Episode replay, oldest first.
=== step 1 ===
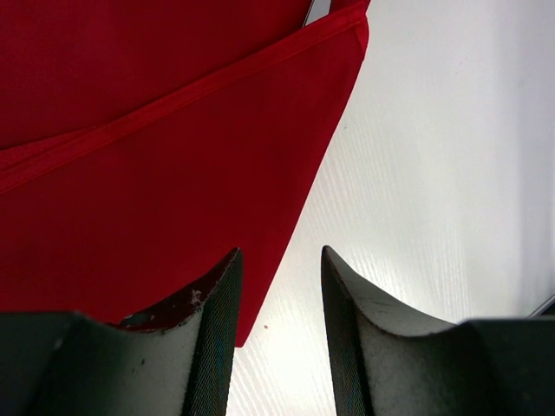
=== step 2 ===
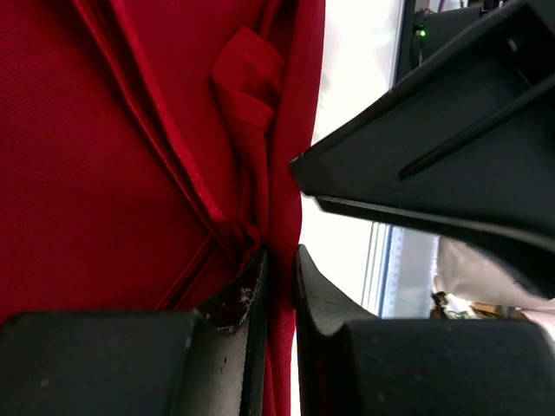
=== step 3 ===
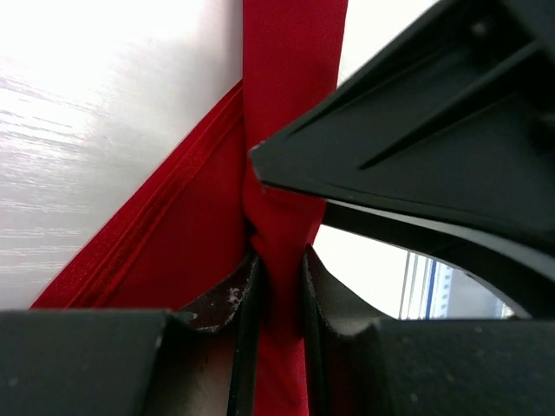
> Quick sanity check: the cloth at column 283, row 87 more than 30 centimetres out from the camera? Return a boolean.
false
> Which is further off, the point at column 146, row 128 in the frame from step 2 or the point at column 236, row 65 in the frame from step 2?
point at column 236, row 65 in the frame from step 2
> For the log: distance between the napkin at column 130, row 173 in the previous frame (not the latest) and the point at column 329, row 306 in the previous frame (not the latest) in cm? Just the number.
7.2
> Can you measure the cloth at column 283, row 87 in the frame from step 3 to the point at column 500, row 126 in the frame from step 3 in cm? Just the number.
7.6
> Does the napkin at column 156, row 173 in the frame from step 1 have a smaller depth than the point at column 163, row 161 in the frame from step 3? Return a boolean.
false
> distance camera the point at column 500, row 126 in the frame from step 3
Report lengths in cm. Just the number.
8.4
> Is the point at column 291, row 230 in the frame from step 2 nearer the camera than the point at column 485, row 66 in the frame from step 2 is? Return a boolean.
false
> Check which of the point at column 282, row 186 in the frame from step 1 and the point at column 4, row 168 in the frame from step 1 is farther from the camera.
point at column 282, row 186 in the frame from step 1
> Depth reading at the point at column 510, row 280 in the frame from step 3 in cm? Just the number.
12.7
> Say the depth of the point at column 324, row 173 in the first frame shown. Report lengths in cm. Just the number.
22.8
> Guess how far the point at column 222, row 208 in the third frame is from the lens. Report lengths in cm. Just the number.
13.2
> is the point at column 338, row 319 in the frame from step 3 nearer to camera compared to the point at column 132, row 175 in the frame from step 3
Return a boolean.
true
